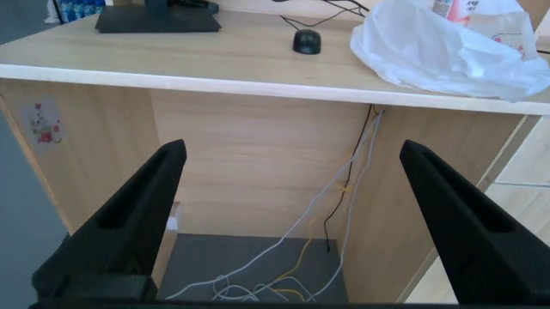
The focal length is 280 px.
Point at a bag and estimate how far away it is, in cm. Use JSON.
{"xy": [426, 54], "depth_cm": 35.1}
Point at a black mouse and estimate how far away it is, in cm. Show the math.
Position in the image: (306, 45)
Endpoints: (293, 42), (320, 42)
Size in the image = 320 − 293 = 27 px
Real size ≈ 4.8 cm
Distance = focal length × real size ÷ size in the image = 280 × 4.8 ÷ 27 = 49.8 cm
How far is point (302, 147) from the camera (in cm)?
97.1
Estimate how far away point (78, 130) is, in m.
0.549
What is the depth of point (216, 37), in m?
0.536
